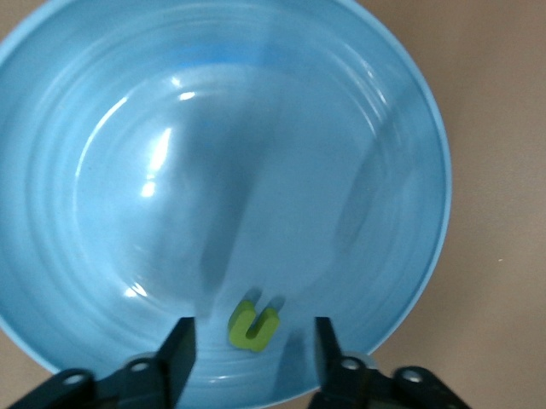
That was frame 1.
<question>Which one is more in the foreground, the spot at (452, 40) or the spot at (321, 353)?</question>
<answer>the spot at (321, 353)</answer>
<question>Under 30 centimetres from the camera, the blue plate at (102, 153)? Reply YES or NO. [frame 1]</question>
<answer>YES</answer>
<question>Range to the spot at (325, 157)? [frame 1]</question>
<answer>about 15.2 centimetres</answer>
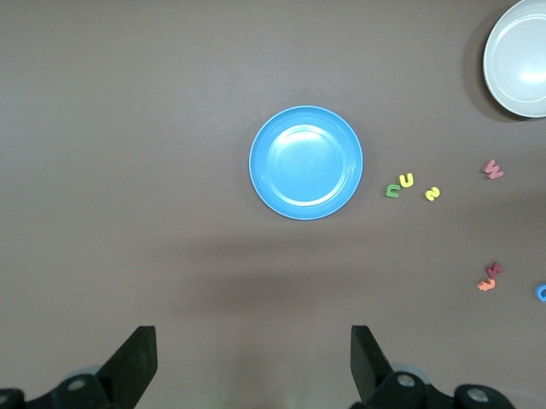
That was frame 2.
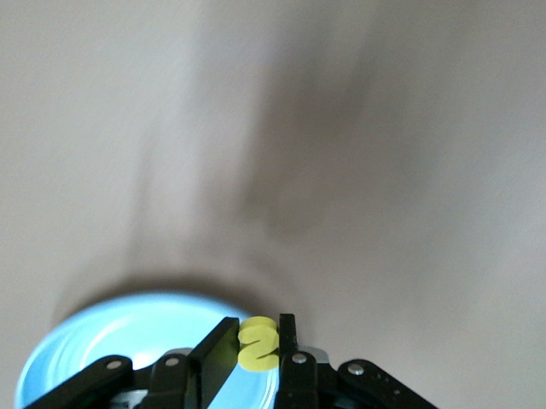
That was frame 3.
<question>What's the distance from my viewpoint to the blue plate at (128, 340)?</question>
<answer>about 23.6 centimetres</answer>
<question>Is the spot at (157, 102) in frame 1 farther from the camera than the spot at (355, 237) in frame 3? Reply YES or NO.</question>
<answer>NO</answer>
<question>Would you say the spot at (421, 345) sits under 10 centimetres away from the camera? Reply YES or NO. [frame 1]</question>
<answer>NO</answer>
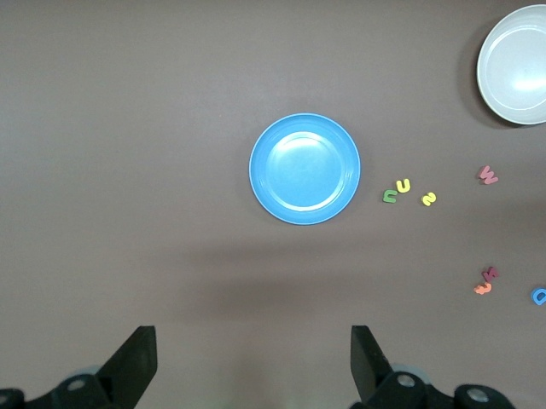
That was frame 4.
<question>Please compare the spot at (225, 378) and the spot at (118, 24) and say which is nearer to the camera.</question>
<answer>the spot at (118, 24)</answer>
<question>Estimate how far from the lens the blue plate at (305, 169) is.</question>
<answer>about 60.5 centimetres</answer>
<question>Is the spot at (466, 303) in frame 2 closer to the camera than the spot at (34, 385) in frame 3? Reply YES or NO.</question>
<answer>NO</answer>
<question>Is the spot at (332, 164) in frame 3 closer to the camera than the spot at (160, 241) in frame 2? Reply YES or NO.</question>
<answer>YES</answer>
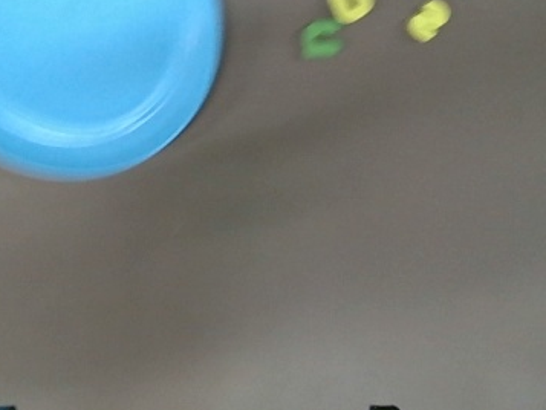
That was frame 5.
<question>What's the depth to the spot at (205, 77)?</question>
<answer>about 38.7 centimetres</answer>
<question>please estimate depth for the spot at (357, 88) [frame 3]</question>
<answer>about 19.6 centimetres</answer>
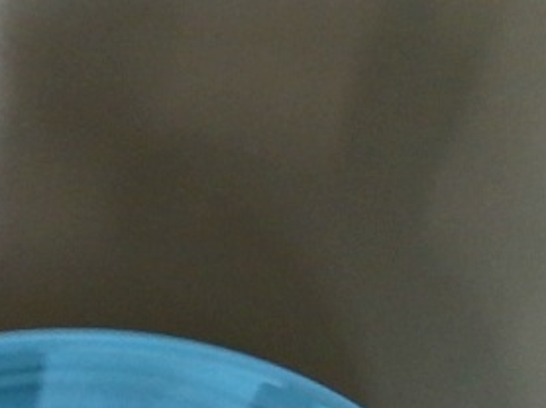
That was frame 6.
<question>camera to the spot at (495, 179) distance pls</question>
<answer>about 16.5 centimetres</answer>
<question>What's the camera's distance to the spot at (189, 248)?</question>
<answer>about 15.2 centimetres</answer>
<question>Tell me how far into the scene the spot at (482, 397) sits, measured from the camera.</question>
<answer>about 18.0 centimetres</answer>
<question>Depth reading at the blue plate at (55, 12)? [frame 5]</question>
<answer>about 37.0 centimetres</answer>
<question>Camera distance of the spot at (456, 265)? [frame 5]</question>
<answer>about 50.6 centimetres</answer>
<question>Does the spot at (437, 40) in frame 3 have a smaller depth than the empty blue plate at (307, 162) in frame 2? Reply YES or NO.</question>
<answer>YES</answer>
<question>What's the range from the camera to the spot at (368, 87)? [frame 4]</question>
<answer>about 58.9 centimetres</answer>
